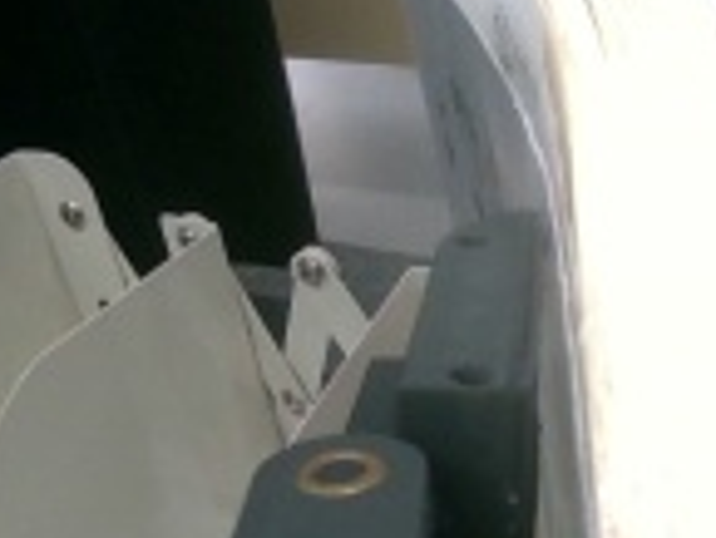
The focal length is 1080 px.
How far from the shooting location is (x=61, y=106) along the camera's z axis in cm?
149.0

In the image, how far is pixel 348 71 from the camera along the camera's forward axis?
2.75 metres

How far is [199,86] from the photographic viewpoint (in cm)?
143.6

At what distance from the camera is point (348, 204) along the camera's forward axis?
2.14m

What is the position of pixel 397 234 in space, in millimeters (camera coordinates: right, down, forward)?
(78, -64, 1996)

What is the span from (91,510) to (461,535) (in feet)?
0.76

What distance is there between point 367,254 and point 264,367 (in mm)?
1615

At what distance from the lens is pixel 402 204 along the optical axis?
2.09 m

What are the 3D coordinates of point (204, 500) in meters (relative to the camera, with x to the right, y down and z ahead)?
(-0.044, 0.069, 0.336)

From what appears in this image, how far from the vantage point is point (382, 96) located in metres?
2.58

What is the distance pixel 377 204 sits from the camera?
211.3 centimetres

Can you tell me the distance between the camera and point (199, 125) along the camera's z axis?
1.47 metres

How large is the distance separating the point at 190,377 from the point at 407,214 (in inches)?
68.55

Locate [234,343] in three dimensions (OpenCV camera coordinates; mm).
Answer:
(-35, 22, 334)

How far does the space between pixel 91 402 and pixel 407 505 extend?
0.23 m

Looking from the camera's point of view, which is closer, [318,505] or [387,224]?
[318,505]

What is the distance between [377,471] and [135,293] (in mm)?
232

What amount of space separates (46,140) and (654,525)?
5.007ft

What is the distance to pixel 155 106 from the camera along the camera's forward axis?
149.0 centimetres
